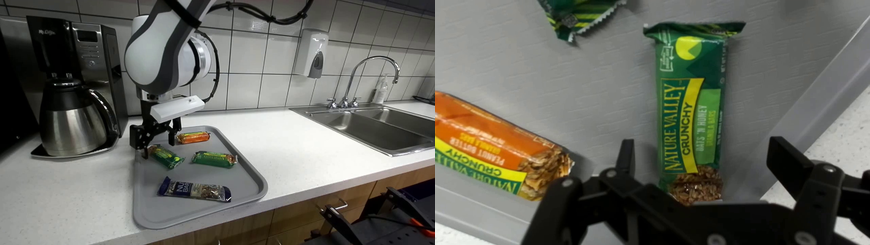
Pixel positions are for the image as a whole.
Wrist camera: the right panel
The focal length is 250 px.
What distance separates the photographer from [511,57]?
162 mm

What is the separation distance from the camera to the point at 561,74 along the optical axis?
0.166m

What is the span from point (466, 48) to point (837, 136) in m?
0.266

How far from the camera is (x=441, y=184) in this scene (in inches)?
8.06

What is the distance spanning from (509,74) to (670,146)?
4.67 inches

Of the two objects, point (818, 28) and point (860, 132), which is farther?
point (860, 132)

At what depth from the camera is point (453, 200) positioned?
205mm

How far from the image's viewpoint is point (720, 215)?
8.9 centimetres

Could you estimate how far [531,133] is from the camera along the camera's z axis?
0.181 metres

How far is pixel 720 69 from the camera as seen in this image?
0.143 m

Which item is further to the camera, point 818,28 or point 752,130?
point 752,130

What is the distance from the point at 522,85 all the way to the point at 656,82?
0.300ft

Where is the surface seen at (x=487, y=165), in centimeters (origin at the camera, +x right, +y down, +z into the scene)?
(-11.0, 3.0, 16.4)

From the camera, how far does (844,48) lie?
0.156 m

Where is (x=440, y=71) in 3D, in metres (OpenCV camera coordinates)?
(-0.144, -0.033, 0.167)

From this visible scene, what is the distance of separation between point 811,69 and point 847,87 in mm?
23
